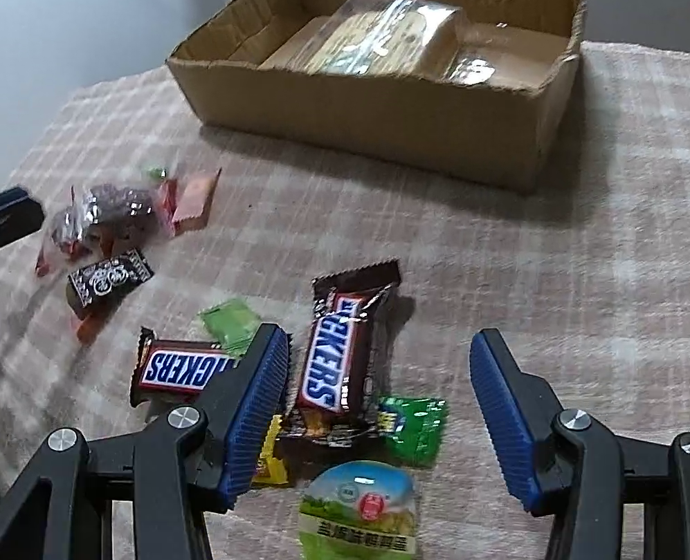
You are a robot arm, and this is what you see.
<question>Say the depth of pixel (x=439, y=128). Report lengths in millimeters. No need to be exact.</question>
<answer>182mm</answer>
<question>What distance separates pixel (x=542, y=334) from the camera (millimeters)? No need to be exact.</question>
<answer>158mm</answer>
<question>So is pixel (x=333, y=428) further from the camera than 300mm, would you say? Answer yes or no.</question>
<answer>no</answer>
